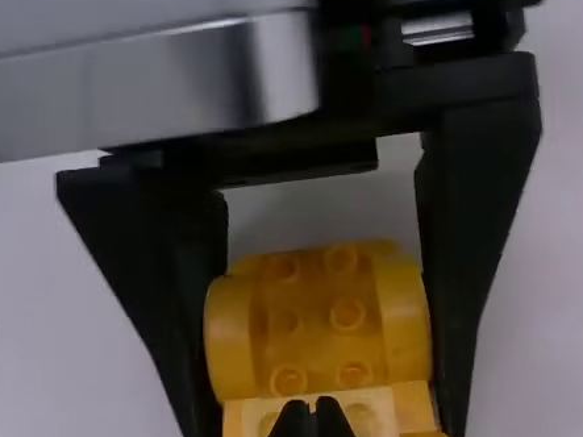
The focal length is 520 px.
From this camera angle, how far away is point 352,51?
3.94 inches

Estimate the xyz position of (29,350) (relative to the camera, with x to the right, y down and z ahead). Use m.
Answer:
(-0.084, 0.043, 0.166)

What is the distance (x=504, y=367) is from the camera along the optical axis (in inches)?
5.44

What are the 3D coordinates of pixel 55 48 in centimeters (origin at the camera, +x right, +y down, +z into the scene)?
(-2.1, -1.5, 4.6)

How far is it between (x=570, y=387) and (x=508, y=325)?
0.02m

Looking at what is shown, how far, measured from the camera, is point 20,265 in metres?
0.19

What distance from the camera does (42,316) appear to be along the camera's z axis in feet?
0.57

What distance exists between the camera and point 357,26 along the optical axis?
0.10 metres

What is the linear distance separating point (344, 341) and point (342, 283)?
0.048ft

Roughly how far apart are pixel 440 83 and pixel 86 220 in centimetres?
7.7

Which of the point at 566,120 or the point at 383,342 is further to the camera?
the point at 566,120

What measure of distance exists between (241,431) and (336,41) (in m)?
0.09

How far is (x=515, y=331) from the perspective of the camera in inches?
5.66

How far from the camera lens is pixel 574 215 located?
0.16 m

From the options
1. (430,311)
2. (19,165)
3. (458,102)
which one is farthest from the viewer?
(19,165)

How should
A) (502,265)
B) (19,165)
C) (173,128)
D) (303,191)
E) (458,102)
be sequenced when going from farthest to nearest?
(19,165) > (303,191) > (502,265) > (458,102) > (173,128)

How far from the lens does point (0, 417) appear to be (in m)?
0.15

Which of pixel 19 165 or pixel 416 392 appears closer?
pixel 416 392

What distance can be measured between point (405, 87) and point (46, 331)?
0.14m

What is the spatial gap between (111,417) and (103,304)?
39 mm

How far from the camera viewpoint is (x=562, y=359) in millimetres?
137

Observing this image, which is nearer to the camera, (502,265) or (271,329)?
(271,329)

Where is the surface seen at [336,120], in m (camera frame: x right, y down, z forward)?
(0.009, -0.019, 0.103)
